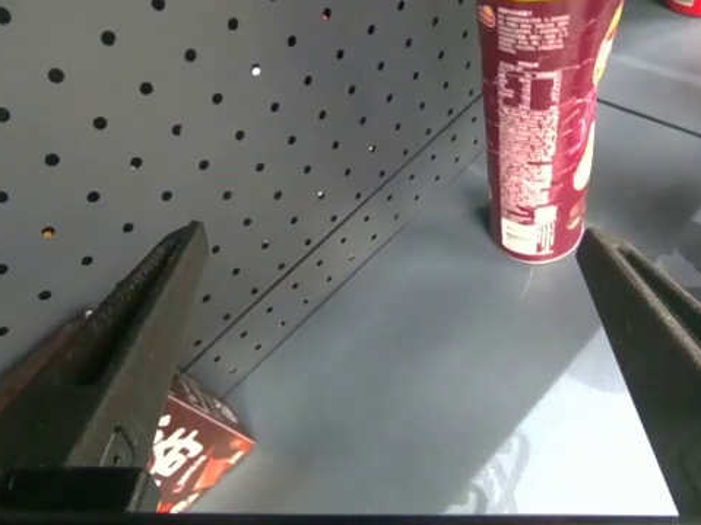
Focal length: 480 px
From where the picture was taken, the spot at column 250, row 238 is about 11.8 inches away.
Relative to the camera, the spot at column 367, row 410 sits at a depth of 12.7 inches.
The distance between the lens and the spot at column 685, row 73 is 16.8 inches.
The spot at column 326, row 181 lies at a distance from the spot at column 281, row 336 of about 4.9 inches.
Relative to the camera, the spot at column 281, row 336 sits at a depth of 14.4 inches.
